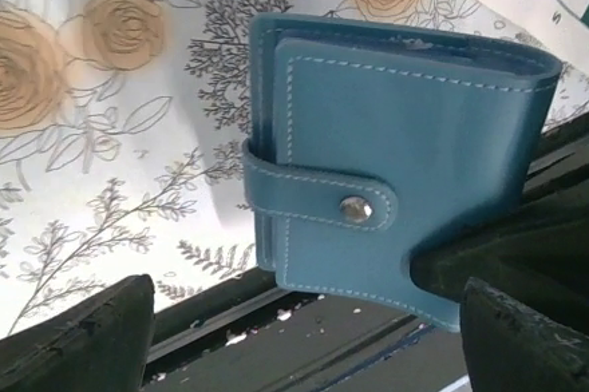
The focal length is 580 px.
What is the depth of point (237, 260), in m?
0.256
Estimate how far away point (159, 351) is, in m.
0.261
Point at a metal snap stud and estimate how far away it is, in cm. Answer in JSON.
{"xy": [356, 209], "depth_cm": 17.8}
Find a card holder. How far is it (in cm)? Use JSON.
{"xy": [400, 110], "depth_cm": 15.0}
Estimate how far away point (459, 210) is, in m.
0.170
